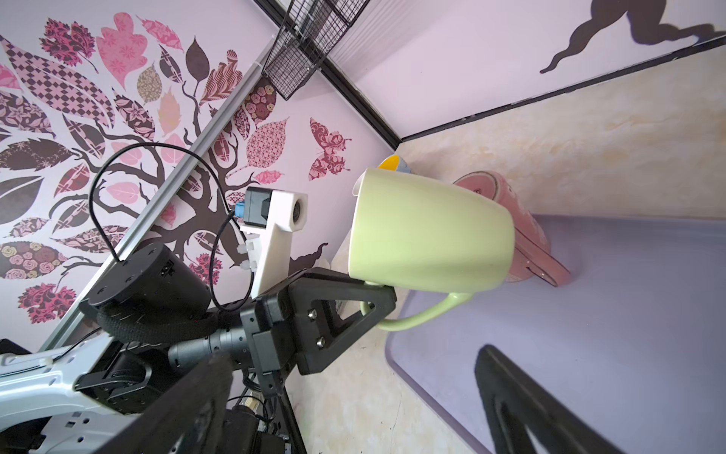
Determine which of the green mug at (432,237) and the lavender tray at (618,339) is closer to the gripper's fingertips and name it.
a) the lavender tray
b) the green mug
b)
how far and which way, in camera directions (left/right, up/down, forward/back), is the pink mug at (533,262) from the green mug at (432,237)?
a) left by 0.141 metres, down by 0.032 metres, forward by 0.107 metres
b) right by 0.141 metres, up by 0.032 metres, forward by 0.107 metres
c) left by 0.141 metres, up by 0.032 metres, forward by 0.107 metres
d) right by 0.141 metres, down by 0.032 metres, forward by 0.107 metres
d)
